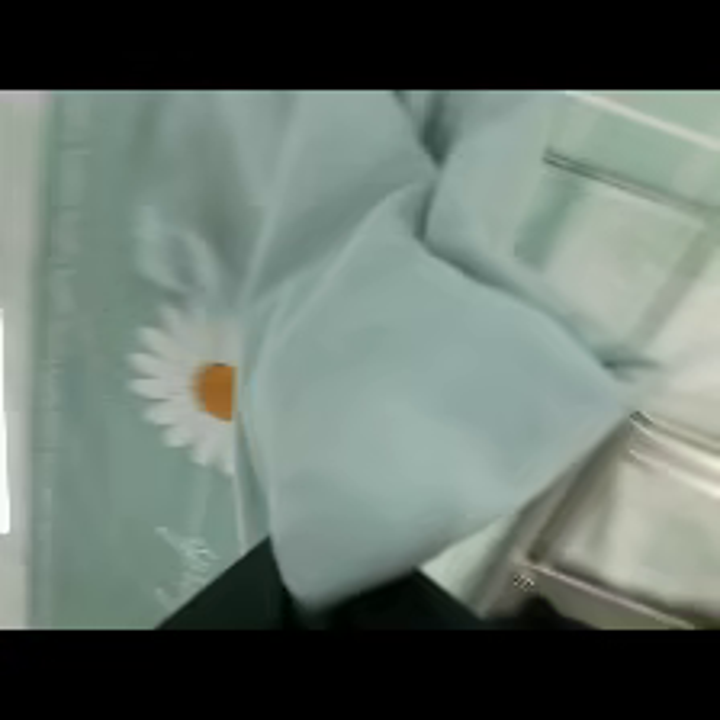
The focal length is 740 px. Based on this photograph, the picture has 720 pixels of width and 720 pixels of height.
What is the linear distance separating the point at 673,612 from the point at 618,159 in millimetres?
284

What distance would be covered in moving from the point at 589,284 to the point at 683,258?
0.140 feet

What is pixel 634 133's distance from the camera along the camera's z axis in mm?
336

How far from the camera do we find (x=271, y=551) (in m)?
0.171

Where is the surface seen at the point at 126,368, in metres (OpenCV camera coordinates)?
(-0.119, -0.021, 0.473)

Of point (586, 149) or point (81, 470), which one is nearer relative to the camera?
point (586, 149)

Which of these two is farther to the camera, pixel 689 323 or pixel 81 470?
pixel 81 470

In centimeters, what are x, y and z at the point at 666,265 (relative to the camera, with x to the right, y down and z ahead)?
(17.2, -6.5, 35.8)

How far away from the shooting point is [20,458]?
55.4cm

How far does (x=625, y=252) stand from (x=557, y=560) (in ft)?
0.677

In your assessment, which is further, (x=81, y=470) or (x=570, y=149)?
(x=81, y=470)

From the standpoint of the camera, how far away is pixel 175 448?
49.8 cm

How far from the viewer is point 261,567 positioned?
15.9 cm

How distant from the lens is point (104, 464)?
20.74 inches

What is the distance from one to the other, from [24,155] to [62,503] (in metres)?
0.260

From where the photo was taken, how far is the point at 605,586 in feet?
1.539

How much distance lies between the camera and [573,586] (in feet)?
1.551

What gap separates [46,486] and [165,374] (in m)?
0.165

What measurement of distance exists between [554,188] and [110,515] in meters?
0.383

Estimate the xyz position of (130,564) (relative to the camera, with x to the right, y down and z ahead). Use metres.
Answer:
(-0.142, 0.128, 0.574)

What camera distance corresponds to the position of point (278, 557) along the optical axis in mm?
166
